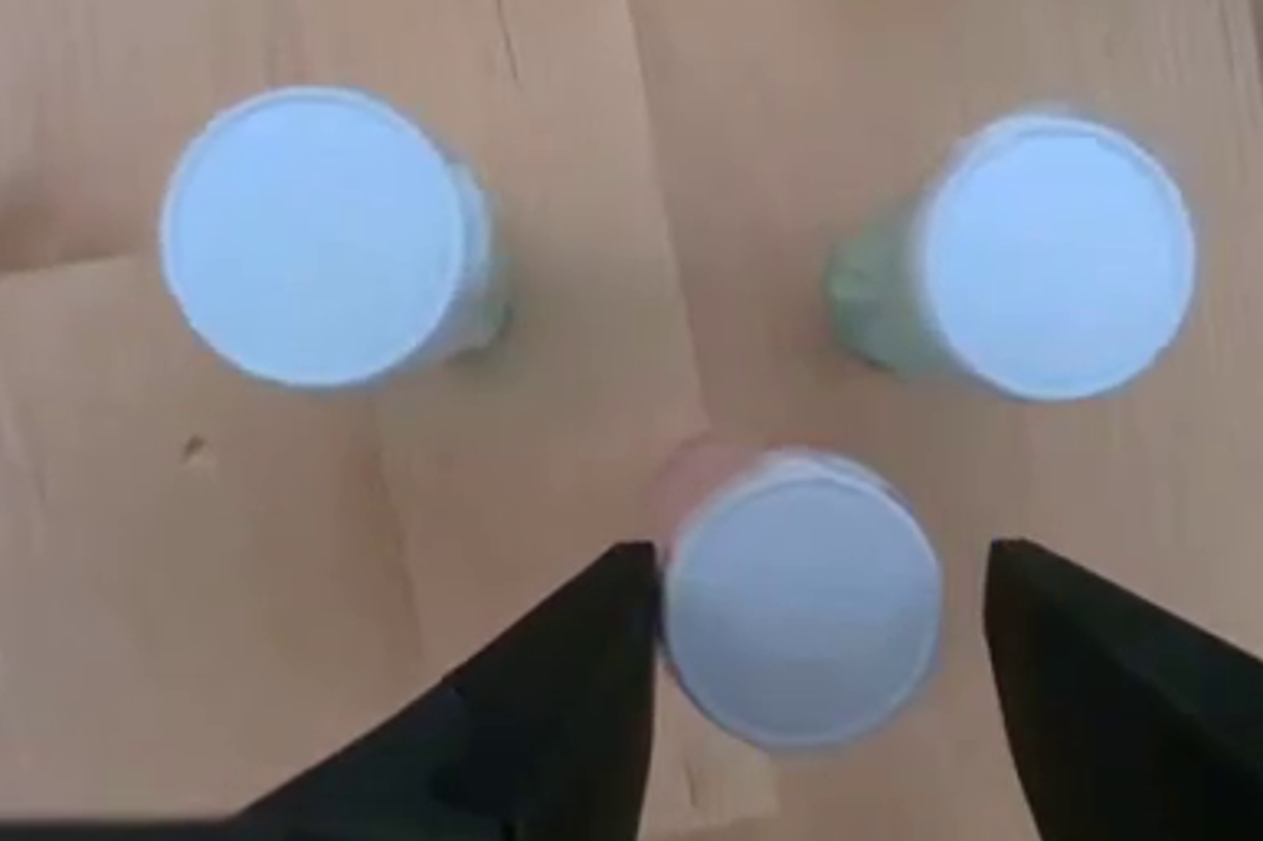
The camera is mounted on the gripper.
The pale bottle lies at roughly 9.5 centimetres from the camera.
From the image, the width of the pale bottle is estimated at 2.4 centimetres.
